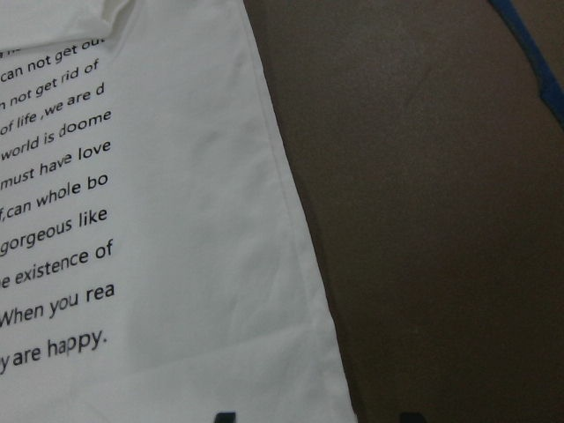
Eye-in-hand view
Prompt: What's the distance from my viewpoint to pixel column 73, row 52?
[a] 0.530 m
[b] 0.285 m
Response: [b] 0.285 m

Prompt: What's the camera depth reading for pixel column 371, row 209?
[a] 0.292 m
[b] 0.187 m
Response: [b] 0.187 m

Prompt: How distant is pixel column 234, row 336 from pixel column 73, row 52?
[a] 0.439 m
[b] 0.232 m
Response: [b] 0.232 m

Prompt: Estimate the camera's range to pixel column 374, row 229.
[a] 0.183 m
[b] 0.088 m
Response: [a] 0.183 m

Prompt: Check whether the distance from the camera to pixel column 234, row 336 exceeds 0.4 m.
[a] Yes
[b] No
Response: [b] No

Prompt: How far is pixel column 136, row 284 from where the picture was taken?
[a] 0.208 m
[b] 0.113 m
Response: [a] 0.208 m

